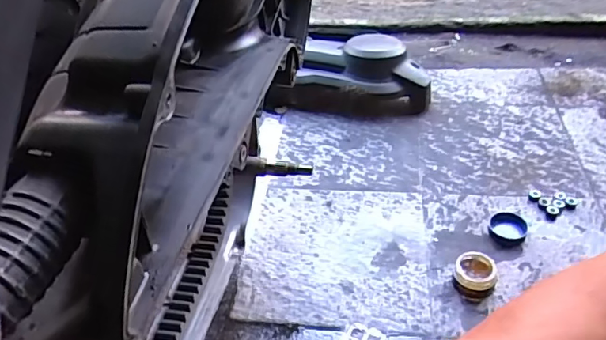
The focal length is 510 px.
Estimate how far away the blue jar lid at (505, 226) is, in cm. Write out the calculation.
Opposite edges: (488, 227), (527, 227)
Real size ≈ 6.6 cm
Size in pixels = 527 − 488 = 39 px
Distance from the camera = focal length × real size / size in pixels = 510 × 6.6 / 39 = 86.3 cm
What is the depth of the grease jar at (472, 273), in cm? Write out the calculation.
Opposite edges: (475, 251), (475, 302)
Real size ≈ 7.6 cm
Size in pixels = 302 − 251 = 51 px
Distance from the camera = focal length × real size / size in pixels = 510 × 7.6 / 51 = 76.0 cm
